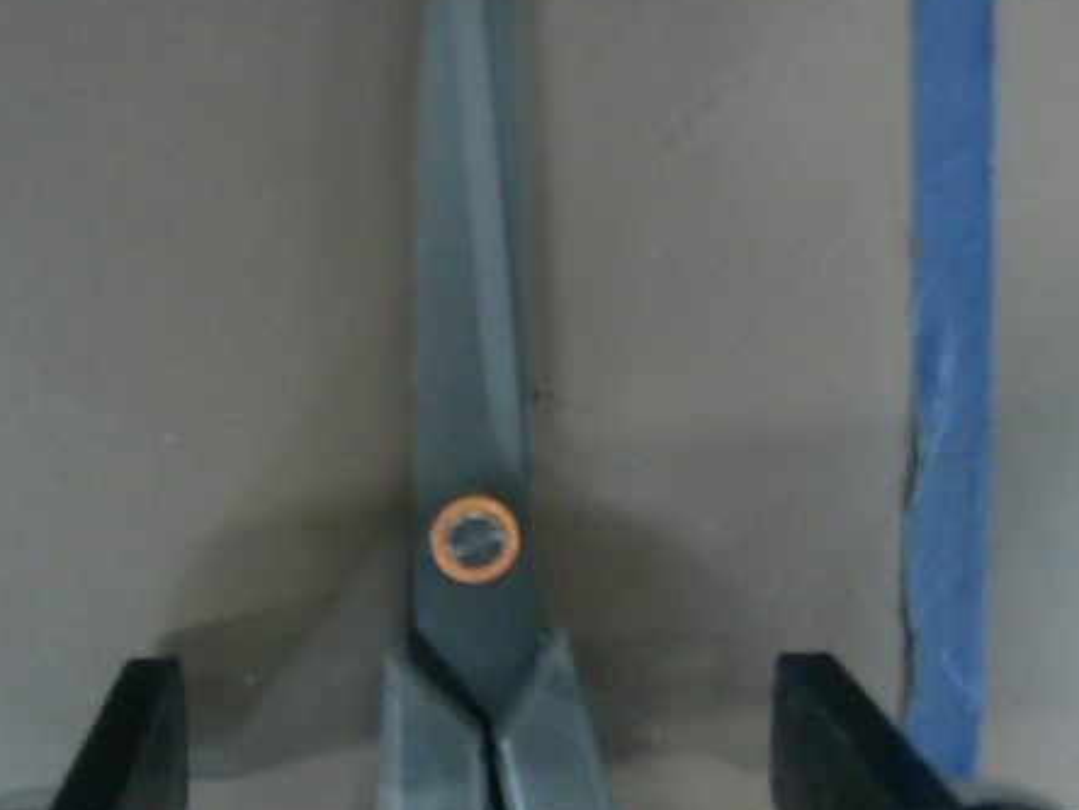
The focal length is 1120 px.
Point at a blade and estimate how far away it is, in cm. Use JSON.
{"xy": [467, 368], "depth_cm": 13.9}
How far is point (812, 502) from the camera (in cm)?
14.6
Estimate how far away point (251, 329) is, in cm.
13.9
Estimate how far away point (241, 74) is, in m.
0.133
